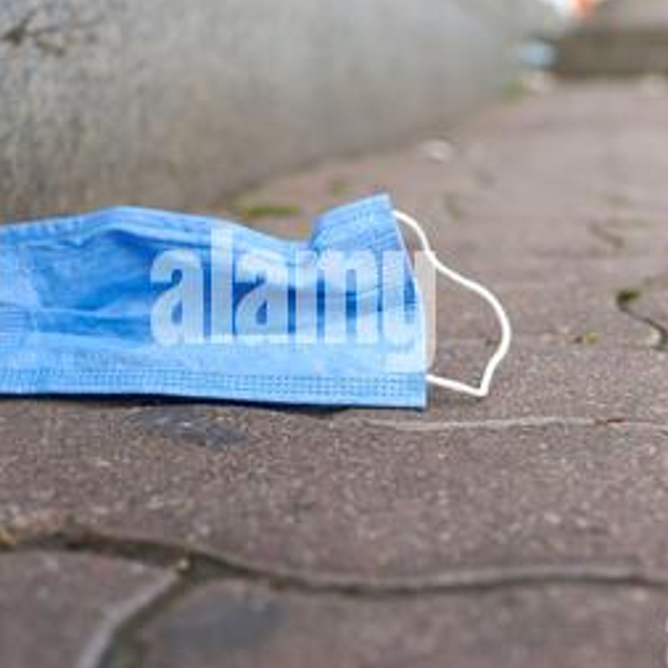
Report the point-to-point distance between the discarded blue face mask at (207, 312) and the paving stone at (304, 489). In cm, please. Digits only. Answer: 11.1
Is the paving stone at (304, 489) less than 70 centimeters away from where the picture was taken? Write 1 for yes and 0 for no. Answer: 1
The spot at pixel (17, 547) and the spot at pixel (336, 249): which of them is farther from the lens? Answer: spot at pixel (336, 249)
